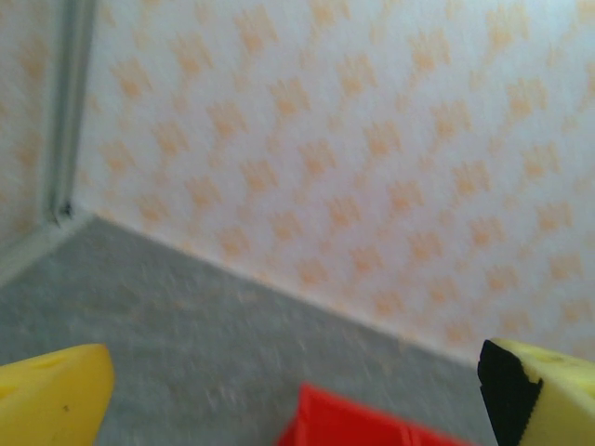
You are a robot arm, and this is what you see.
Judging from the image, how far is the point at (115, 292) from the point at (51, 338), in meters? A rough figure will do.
0.10 m
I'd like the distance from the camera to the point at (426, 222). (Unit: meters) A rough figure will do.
0.57 m
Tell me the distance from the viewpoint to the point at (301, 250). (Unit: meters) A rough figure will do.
0.61 m
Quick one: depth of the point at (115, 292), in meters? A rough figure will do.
0.48 m
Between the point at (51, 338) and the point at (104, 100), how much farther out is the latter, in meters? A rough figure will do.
0.14 m
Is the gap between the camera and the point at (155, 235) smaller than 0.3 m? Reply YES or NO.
NO
